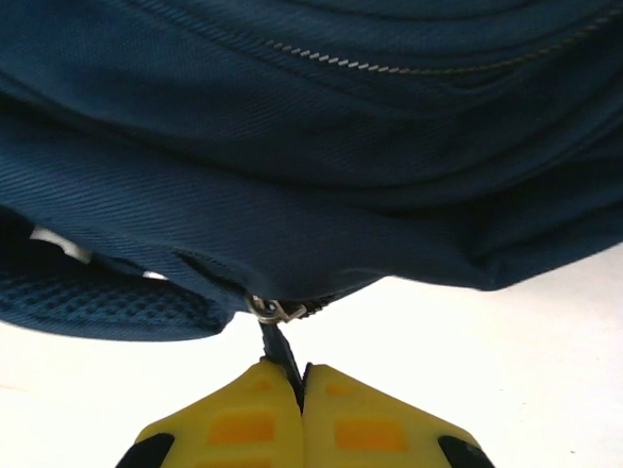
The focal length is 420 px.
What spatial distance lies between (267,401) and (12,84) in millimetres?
79

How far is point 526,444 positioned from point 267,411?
5.57 inches

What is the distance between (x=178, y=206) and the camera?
0.076 m

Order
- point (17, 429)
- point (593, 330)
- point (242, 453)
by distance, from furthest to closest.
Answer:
point (17, 429), point (593, 330), point (242, 453)

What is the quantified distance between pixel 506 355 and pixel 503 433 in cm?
3.4

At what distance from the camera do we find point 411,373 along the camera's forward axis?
0.534 ft

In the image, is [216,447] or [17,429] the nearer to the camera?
[216,447]

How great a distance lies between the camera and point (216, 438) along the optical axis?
0.215ft

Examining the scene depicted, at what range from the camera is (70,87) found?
0.261 ft

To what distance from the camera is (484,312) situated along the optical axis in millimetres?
155

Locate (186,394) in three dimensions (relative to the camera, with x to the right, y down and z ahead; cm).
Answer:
(-5.4, 6.9, 17.6)

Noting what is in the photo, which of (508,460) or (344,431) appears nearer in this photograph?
(344,431)

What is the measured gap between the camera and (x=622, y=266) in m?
0.146

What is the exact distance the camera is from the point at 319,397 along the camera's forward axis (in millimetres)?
75

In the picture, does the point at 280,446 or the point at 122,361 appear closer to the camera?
the point at 280,446

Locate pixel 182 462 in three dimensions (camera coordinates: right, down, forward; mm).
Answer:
(-18, 31, 56)

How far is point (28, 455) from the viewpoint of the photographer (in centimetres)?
19.4

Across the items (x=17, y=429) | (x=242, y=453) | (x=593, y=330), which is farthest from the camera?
(x=17, y=429)

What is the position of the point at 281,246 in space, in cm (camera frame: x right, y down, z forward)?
(-0.6, 0.2, 7.9)

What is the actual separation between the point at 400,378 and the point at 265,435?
10.5cm

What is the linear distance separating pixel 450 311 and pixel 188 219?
4.45 inches

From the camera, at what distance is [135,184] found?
0.077m

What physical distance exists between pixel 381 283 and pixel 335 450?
0.327 feet
